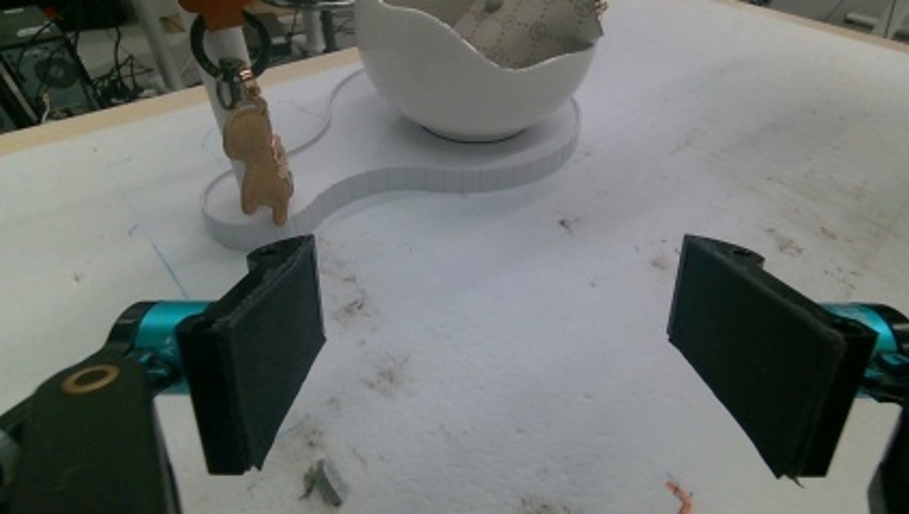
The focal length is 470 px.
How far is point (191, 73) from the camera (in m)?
1.823
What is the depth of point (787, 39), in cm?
50.0
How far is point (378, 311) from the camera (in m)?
0.201
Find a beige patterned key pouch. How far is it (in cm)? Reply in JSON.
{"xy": [519, 31], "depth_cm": 29.0}
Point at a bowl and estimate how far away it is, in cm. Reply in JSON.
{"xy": [472, 99], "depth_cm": 23.5}
